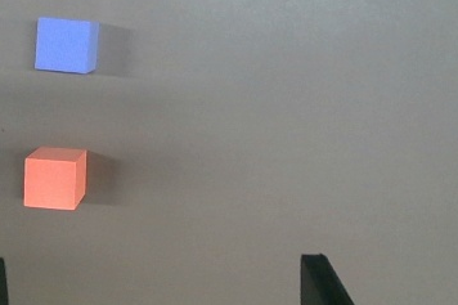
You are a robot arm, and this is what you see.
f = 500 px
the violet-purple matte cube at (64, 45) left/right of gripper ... left
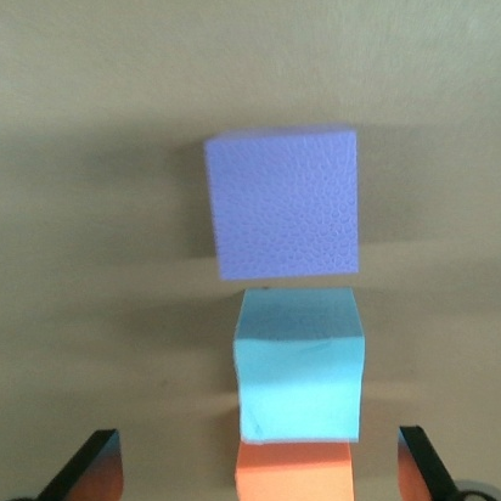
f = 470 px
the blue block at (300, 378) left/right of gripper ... right
